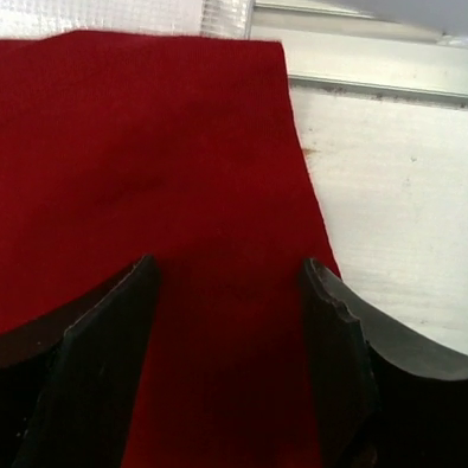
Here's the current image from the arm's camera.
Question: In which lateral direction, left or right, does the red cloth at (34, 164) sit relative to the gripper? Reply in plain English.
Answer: The red cloth at (34, 164)? left.

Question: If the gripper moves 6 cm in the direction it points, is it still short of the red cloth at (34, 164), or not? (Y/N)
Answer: N.

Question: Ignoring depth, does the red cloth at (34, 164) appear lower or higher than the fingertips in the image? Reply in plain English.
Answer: The red cloth at (34, 164) is higher in the image.

